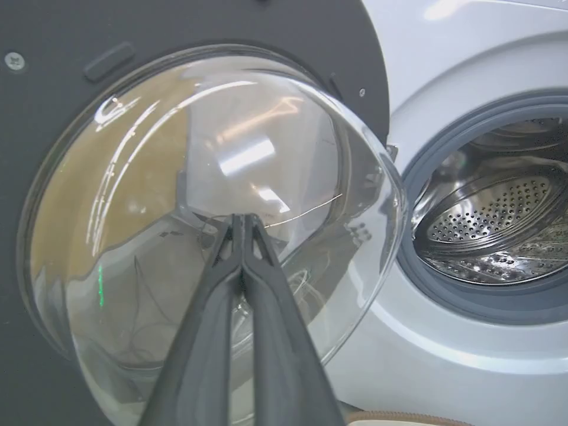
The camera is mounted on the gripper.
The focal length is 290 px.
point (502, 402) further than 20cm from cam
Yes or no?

yes

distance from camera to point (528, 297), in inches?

Somewhere near 18.6in.

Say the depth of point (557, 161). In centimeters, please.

It's about 67.5cm away.

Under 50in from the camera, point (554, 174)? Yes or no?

yes

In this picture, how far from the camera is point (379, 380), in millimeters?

563mm or so.

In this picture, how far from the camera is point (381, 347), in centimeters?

I'd say 53.1cm.

